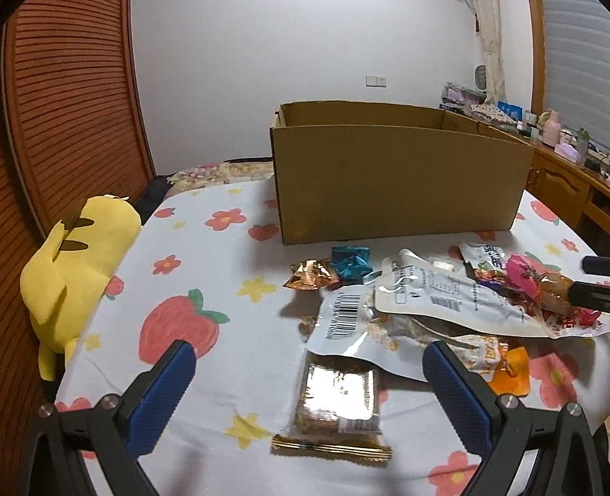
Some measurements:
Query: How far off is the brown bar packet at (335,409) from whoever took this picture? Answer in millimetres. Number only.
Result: 122
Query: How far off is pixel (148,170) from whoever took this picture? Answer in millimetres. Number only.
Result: 1056
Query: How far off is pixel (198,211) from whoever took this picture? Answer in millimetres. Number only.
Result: 366
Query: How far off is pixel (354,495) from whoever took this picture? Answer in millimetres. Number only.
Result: 95
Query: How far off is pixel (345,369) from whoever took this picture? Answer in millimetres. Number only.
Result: 142
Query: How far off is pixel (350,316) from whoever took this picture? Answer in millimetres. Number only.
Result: 168
